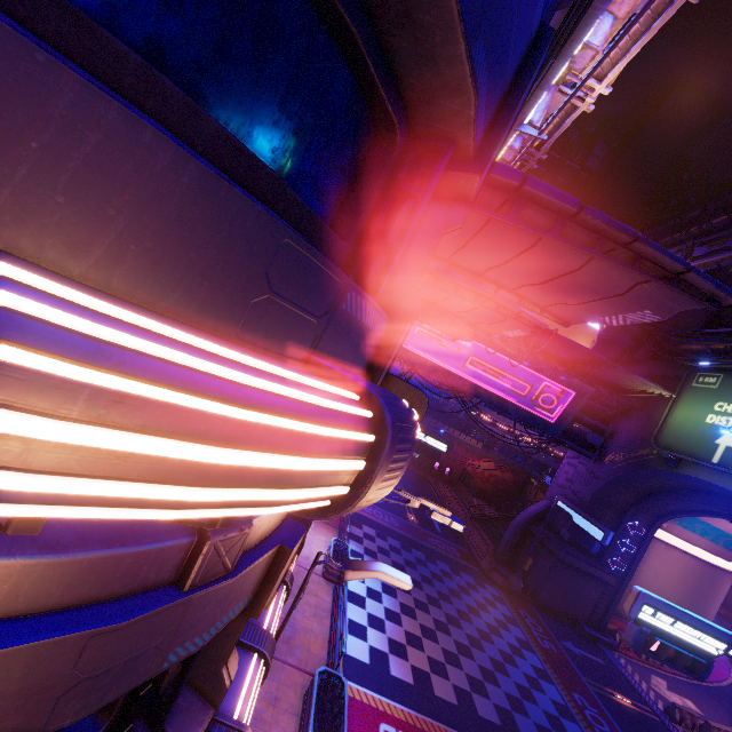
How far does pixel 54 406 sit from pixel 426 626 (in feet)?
67.0

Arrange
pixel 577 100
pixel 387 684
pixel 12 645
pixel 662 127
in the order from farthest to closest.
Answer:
1. pixel 662 127
2. pixel 577 100
3. pixel 387 684
4. pixel 12 645

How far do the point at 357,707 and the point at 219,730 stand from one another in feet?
31.5

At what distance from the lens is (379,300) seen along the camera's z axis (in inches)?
138

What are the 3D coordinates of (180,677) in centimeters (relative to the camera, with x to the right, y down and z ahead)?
(-168, 281, 330)

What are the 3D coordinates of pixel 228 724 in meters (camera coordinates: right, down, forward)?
(-1.68, 4.37, 4.46)

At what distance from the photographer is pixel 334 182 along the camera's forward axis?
2980 mm

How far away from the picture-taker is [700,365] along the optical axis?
20.7 m

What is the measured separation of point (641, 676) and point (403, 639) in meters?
18.7

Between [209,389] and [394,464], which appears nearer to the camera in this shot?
[209,389]

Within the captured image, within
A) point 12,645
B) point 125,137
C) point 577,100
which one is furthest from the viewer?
point 577,100

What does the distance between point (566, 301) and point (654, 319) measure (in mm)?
1609

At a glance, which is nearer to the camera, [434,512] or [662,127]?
[434,512]

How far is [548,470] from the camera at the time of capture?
159ft

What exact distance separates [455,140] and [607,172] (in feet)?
276

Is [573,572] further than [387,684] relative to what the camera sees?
Yes

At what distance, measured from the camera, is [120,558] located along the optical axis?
2.09m

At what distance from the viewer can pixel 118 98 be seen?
4.35 feet

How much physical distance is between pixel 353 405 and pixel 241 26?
221 centimetres

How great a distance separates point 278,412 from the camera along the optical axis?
4.76 ft

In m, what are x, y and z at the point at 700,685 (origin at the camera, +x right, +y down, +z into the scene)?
(23.47, 22.42, 25.67)

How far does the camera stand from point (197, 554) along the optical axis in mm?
2459

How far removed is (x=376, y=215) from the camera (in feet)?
10.7
